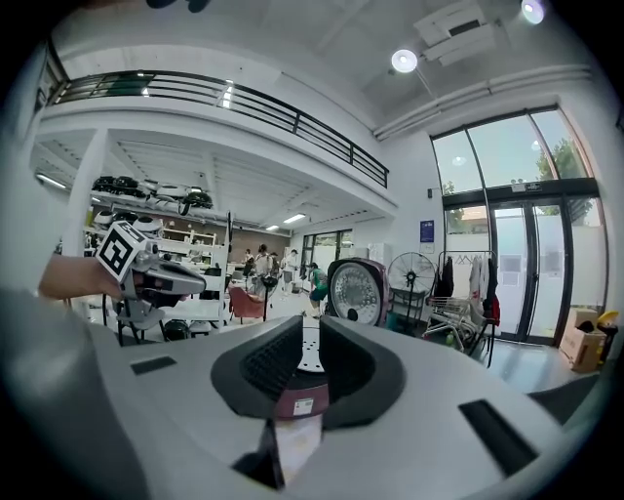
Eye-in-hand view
Input: Which is the far one, the spot at column 305, row 139 or the spot at column 267, row 237?
Output: spot at column 267, row 237
Input: Which is farther out, the spot at column 380, row 199 or the spot at column 242, row 273?
Output: spot at column 242, row 273
Input: Work out how far the spot at column 418, row 332 is from the camera's viewpoint. I need it in m.
Output: 2.15
Input: What distance separates the spot at column 426, row 150 from the spot at column 380, row 199? I need it in m.
Output: 1.83
Input: Find the distance between the spot at column 418, row 332 and the spot at column 265, row 179. I need it in m.
Output: 4.17
Input: Can you tell if the spot at column 265, row 179 is more than 2.1 m away from the camera? (yes/no)
Output: yes
